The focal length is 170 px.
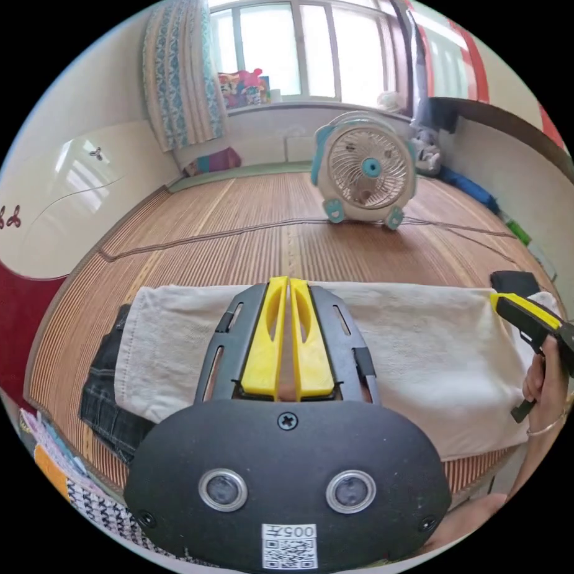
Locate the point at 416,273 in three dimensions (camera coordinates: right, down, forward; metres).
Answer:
(0.342, -0.037, 0.387)

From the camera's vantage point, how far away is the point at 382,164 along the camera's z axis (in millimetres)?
414

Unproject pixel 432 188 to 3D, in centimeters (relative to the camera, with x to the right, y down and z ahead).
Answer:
(104.7, -71.4, 87.6)

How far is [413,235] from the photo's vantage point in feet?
1.632

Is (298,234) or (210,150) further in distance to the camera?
(210,150)

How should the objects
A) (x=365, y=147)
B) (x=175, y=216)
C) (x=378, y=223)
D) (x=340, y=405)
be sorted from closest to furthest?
1. (x=340, y=405)
2. (x=365, y=147)
3. (x=378, y=223)
4. (x=175, y=216)

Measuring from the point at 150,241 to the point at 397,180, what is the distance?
1015 mm

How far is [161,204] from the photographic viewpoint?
98.5 centimetres

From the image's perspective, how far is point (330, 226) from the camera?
545 mm

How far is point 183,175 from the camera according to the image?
1.346m

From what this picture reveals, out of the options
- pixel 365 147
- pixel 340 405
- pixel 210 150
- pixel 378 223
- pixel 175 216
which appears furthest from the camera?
pixel 210 150

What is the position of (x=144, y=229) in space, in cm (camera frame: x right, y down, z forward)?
(-78.5, -31.9, 74.4)

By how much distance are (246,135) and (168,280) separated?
4.905 ft

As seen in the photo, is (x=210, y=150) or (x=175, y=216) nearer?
(x=175, y=216)

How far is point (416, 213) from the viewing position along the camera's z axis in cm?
60.6

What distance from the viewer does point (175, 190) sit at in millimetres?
1136

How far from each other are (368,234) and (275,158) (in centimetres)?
135.6

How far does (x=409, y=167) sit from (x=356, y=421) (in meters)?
0.667

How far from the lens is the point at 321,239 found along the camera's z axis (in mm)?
501

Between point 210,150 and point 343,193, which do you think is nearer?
point 343,193

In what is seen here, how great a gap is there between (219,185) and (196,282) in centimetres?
94.6

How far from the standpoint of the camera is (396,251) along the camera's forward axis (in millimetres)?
448

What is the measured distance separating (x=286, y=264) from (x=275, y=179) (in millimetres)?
853
